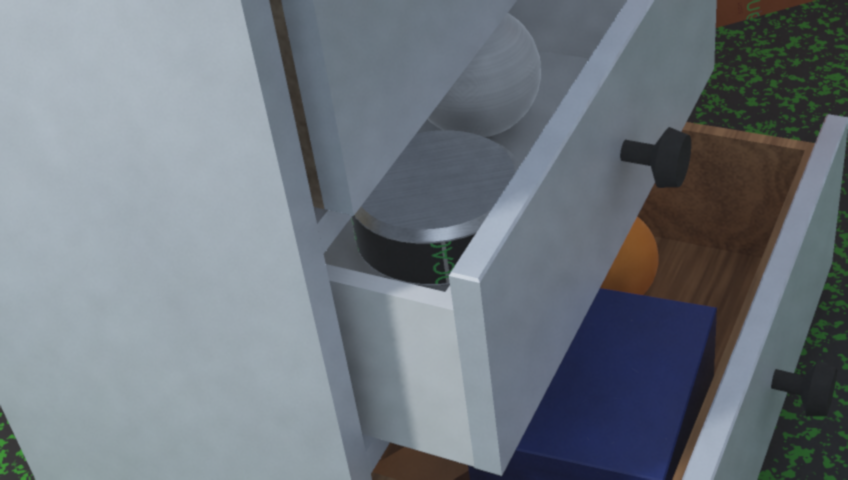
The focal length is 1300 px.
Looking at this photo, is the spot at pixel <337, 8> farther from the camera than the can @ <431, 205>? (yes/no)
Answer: no
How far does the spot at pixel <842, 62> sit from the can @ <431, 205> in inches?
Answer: 19.1
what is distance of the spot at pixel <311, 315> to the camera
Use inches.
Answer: 18.8
